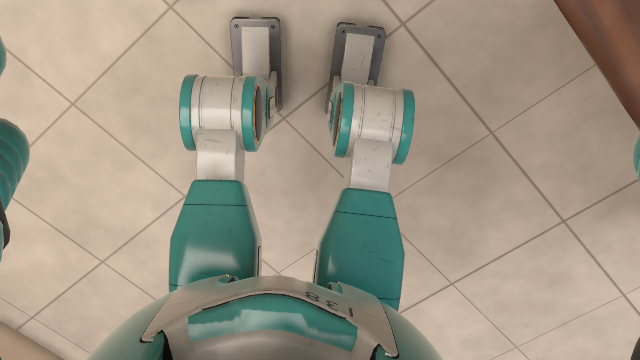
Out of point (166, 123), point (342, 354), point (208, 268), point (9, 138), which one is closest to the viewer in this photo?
point (9, 138)

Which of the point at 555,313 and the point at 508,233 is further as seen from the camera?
the point at 555,313

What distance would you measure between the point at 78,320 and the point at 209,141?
111.8cm

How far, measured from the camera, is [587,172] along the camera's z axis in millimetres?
1337

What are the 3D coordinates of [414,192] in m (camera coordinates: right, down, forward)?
(0.220, 0.029, 1.379)

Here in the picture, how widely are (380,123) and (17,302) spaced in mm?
1304

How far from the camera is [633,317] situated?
159.3 cm

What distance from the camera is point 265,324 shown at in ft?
1.55

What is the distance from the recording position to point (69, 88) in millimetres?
1248

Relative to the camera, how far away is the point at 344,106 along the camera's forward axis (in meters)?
0.76

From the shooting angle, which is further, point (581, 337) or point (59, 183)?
point (581, 337)

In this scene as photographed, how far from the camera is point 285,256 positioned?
149.8 centimetres

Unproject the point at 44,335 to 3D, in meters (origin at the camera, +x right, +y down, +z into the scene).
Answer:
(-0.785, 0.443, 1.686)

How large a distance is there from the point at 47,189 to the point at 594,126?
49.09 inches

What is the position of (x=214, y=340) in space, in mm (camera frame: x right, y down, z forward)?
(-84, 128, 471)

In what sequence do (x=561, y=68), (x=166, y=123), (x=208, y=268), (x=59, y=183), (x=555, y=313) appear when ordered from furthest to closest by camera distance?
(x=555, y=313) → (x=59, y=183) → (x=166, y=123) → (x=561, y=68) → (x=208, y=268)

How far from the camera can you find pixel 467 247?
4.818ft

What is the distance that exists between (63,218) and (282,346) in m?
1.14

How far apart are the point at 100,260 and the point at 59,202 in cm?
19.3

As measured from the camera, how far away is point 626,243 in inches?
57.09

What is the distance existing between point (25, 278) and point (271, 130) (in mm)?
811

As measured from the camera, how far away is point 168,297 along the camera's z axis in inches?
21.70

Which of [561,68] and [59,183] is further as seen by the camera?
[59,183]
